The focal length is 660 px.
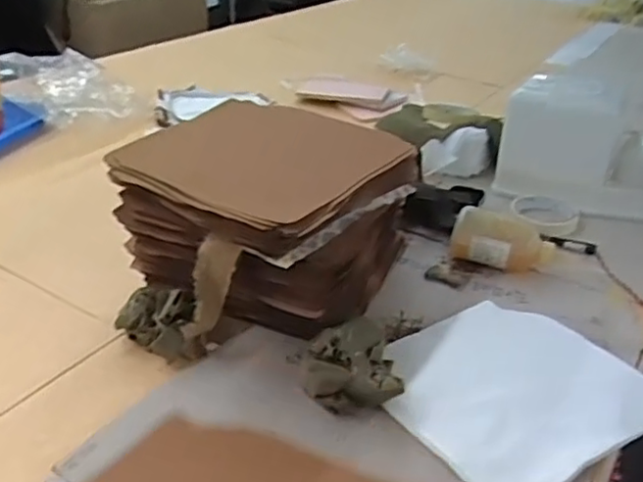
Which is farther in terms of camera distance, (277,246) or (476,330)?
(476,330)

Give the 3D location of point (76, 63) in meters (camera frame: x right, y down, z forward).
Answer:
(-0.446, -0.324, 1.196)

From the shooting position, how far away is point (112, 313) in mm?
679

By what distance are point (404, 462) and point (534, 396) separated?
151 millimetres

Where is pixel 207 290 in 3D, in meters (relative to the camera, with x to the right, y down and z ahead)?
(-0.108, 0.047, 0.622)

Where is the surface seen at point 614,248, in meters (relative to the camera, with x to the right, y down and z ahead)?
(0.416, 0.010, 0.932)

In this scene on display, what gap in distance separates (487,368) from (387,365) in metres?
0.103

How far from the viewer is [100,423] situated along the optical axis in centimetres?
57.9

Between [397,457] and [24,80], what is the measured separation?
940 millimetres

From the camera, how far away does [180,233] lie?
63.8cm

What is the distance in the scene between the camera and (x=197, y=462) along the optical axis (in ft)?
1.545

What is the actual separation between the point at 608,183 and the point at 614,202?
0.029 m

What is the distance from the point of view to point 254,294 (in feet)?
2.144

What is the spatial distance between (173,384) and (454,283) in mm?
358

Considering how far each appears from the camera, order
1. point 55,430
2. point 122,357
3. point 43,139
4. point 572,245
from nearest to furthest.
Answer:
point 55,430
point 122,357
point 572,245
point 43,139

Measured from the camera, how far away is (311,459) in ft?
1.726

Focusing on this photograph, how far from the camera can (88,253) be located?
0.775m

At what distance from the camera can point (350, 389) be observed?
58.4 centimetres

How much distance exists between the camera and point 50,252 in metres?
0.794

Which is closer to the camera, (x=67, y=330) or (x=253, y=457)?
(x=253, y=457)

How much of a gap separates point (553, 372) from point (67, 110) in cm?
82.4

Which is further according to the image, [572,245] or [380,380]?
[572,245]

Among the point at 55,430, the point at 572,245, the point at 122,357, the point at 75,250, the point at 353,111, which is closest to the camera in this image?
the point at 55,430
